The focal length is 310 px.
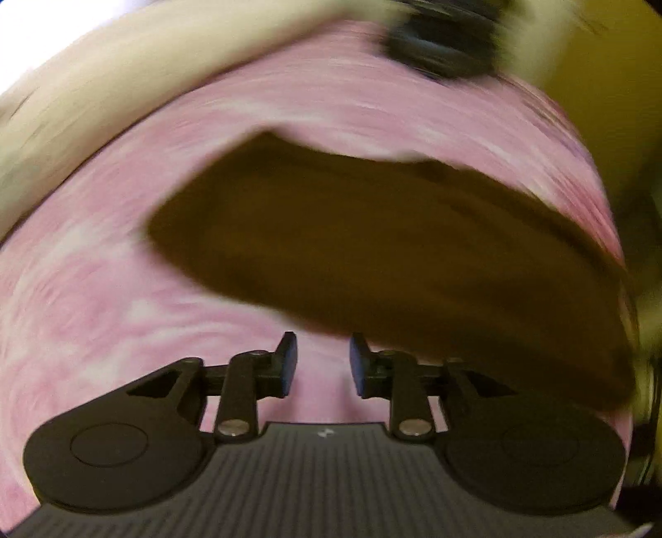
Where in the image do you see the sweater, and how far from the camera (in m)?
(393,247), 0.270 m

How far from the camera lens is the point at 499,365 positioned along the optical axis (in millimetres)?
213

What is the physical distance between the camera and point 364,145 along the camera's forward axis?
1.255 feet

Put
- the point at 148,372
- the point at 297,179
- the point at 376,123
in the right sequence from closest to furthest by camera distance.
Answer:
the point at 148,372
the point at 297,179
the point at 376,123

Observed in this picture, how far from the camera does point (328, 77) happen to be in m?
0.520

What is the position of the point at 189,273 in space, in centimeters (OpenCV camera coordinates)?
(-11.8, 0.7, 24.9)

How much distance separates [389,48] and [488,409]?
80.5 cm

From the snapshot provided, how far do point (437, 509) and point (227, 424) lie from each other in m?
0.048

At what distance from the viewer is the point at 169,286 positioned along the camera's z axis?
0.789 ft

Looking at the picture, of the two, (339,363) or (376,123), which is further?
(376,123)

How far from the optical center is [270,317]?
0.769 feet

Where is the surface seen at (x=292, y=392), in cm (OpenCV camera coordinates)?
(-2.4, 8.9, 20.2)

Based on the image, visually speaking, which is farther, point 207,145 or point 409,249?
point 207,145

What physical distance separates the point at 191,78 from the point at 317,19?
1.602 ft

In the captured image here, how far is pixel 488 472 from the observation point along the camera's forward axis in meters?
0.045

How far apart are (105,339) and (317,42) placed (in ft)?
2.755

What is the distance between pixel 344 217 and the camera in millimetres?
290

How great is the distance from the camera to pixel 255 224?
280 millimetres
